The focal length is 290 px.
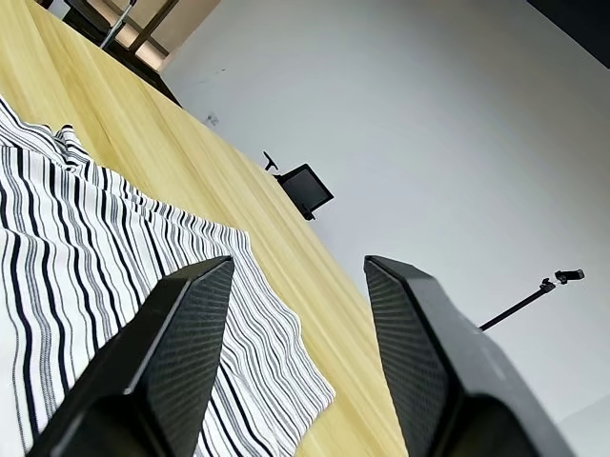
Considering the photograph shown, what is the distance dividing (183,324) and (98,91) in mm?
491

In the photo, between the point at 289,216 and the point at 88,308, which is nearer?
the point at 88,308

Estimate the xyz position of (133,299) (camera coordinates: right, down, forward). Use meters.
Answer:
(-0.126, 0.039, 0.218)

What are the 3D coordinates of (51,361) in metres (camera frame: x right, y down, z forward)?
(-0.130, 0.059, 0.149)

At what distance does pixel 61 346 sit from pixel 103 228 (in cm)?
11.4

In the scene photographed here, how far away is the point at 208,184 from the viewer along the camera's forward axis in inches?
20.07

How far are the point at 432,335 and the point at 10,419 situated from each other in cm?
17.4

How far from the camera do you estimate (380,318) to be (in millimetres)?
92

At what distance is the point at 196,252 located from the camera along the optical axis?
0.33 m

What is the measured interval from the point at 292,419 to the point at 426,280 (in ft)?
0.81

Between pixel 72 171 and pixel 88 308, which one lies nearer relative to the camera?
pixel 88 308

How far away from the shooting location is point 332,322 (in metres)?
0.53

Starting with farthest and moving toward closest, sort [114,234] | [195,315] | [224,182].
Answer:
[224,182] > [114,234] > [195,315]

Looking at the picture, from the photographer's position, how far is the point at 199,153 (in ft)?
1.91

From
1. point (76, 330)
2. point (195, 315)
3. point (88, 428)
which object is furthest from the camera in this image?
point (76, 330)

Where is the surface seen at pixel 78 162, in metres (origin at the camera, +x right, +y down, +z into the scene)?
(-0.209, -0.080, 0.271)

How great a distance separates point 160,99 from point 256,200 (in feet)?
0.95

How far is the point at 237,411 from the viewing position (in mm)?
223

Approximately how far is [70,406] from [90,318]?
165 millimetres

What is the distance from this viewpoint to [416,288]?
72 millimetres

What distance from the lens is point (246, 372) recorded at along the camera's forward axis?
0.849 ft

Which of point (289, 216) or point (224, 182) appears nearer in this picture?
point (224, 182)

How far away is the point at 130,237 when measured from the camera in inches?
10.18
